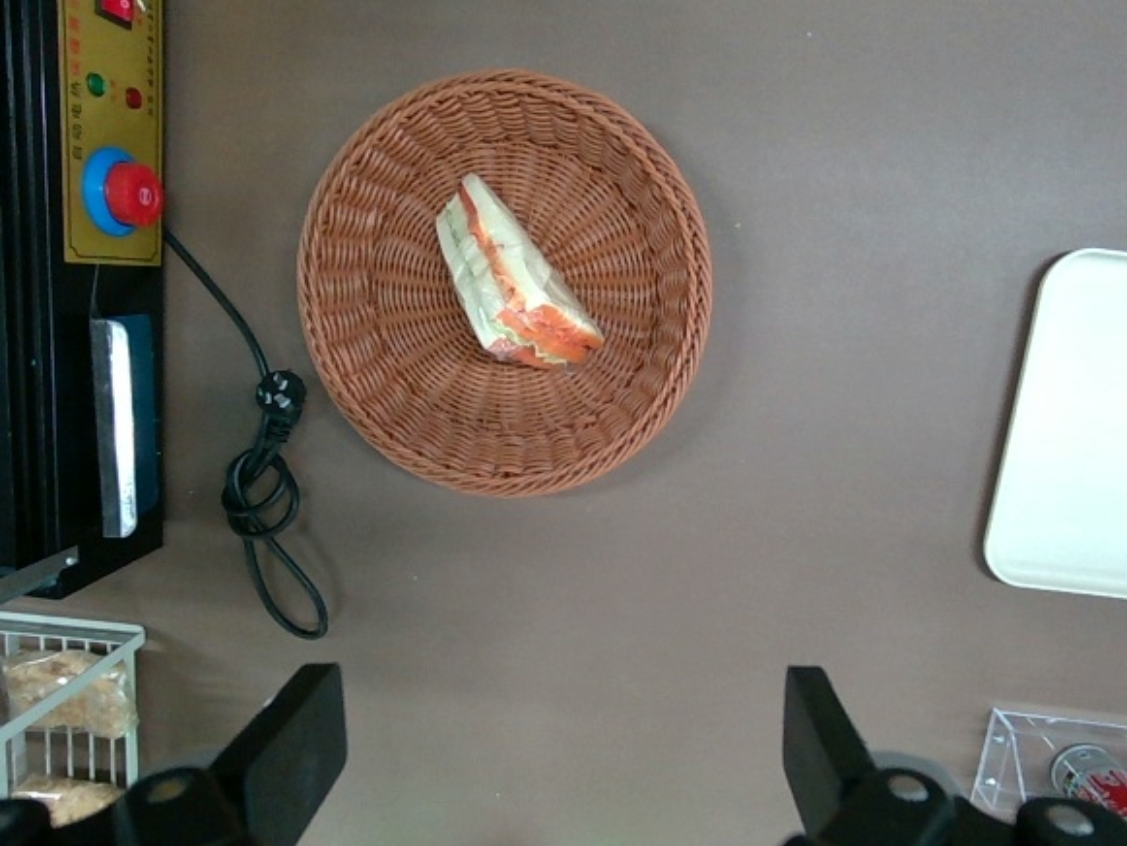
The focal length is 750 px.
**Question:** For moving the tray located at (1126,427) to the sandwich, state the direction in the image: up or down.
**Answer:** up

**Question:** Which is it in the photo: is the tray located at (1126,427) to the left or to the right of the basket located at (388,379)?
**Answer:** right

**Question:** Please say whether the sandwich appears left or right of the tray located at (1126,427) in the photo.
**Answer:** left

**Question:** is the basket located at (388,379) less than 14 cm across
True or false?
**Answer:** false

